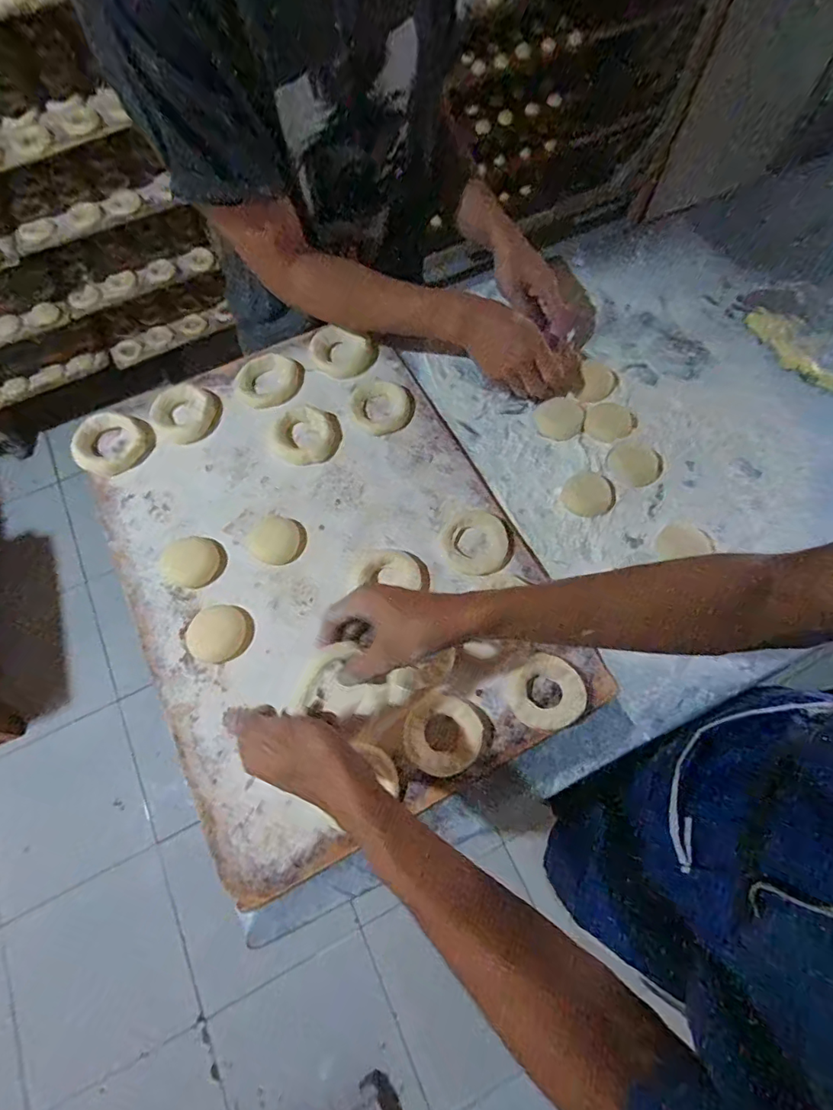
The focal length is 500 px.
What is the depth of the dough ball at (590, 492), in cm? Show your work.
Edges: (559, 495), (615, 495)
True size ≈ 6.5 cm
Apparent size = 615 - 559 = 56 px
Distance = focal length * true size / apparent size = 500 * 6.5 / 56 = 58.0 cm
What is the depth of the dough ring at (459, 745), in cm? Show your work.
Edges: (440, 691), (440, 779)
True size ≈ 8.7 cm
Apparent size = 779 - 691 = 88 px
Distance = focal length * true size / apparent size = 500 * 8.7 / 88 = 49.4 cm
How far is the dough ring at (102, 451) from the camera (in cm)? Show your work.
Edges: (70, 445), (155, 445)
True size ≈ 10.3 cm
Apparent size = 155 - 70 = 85 px
Distance = focal length * true size / apparent size = 500 * 10.3 / 85 = 60.6 cm
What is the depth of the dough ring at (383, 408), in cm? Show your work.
Edges: (350, 406), (416, 406)
True size ≈ 8.4 cm
Apparent size = 416 - 350 = 66 px
Distance = focal length * true size / apparent size = 500 * 8.4 / 66 = 63.6 cm
